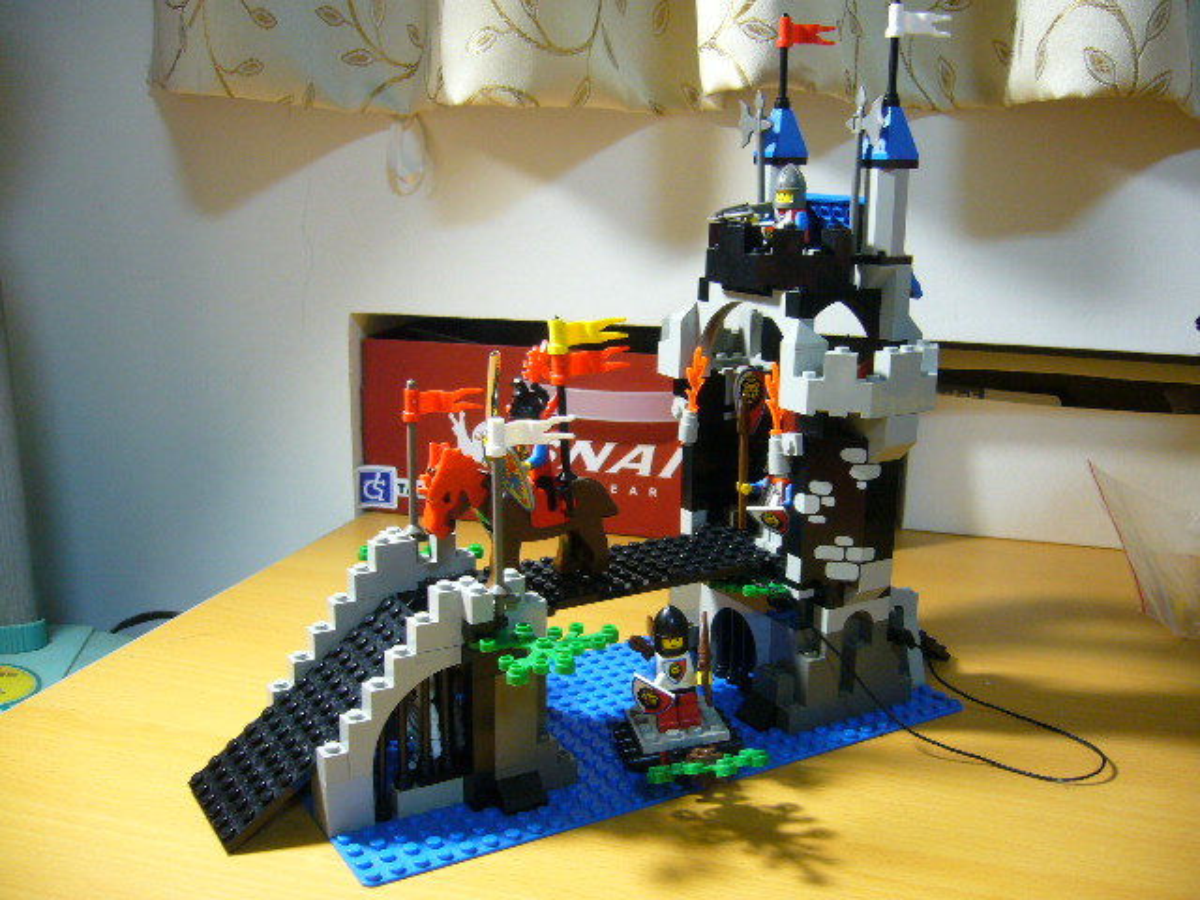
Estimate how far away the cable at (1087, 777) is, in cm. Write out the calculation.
Endpoints: (814, 634), (1118, 772)
Actual span ≈ 12.6 cm
Apparent span = √((1118 - 814)² + (772 - 634)²) = 334 px
Focal length ≈ 1210 px
Distance from the camera = focal length · actual span / apparent span = 1210 · 12.6 / 334 = 45.6 cm
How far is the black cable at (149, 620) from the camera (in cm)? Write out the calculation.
Endpoints: (110, 628), (180, 613)
Actual span ≈ 4.7 cm
Apparent span = √((180 - 110)² + (628 - 613)²) = 72 px
Distance from the camera = focal length · actual span / apparent span = 1210 · 4.7 / 72 = 79.0 cm
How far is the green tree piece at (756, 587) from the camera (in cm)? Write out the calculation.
Endpoints: (712, 588), (791, 588)
Actual span ≈ 3.1 cm
Apparent span = 791 - 712 = 79 px
Distance from the camera = focal length · actual span / apparent span = 1210 · 3.1 / 79 = 47.5 cm
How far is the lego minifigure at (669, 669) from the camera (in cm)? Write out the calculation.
Endpoints: (667, 605), (681, 731)
Actual span ≈ 4.6 cm
Apparent span = √((681 - 667)² + (731 - 605)²) = 127 px
Distance from the camera = focal length · actual span / apparent span = 1210 · 4.6 / 127 = 43.8 cm
